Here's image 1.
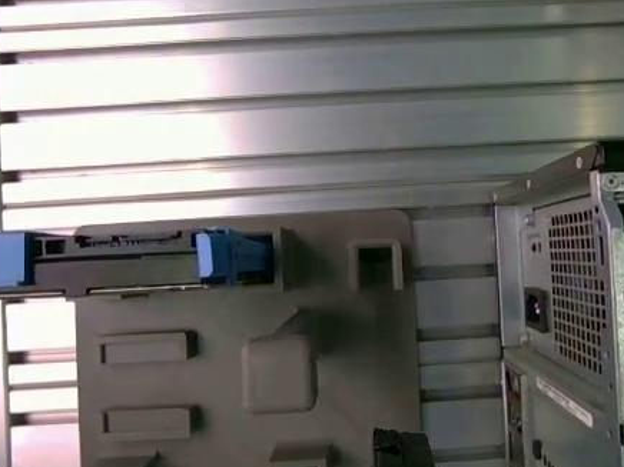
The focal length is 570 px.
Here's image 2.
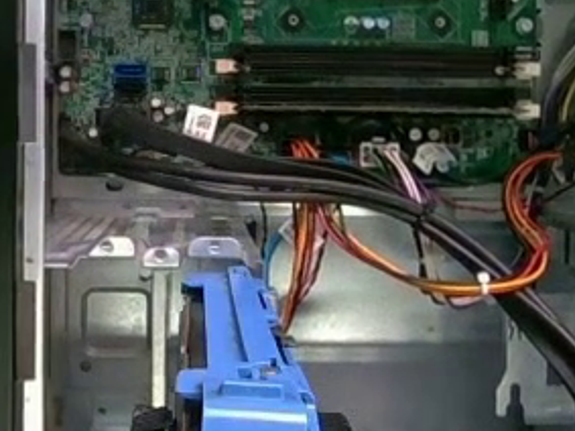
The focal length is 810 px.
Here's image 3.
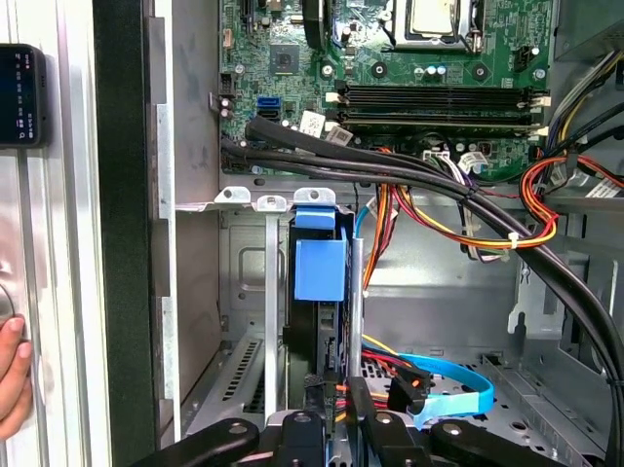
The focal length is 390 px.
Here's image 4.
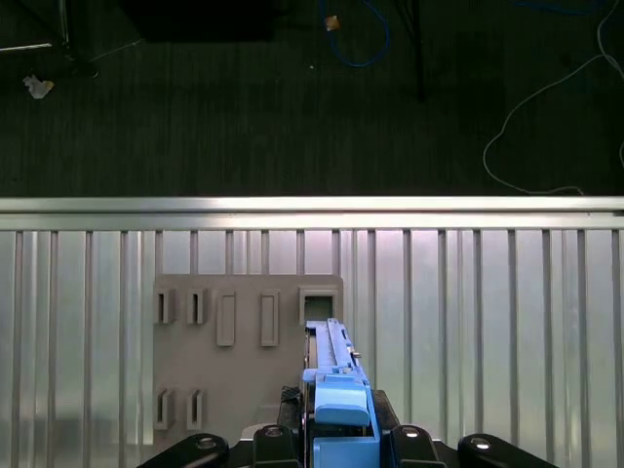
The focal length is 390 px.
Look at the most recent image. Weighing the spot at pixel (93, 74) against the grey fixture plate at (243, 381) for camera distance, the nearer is the grey fixture plate at (243, 381).
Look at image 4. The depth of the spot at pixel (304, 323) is 39 cm.
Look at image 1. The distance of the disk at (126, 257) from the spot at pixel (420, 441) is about 13 cm.
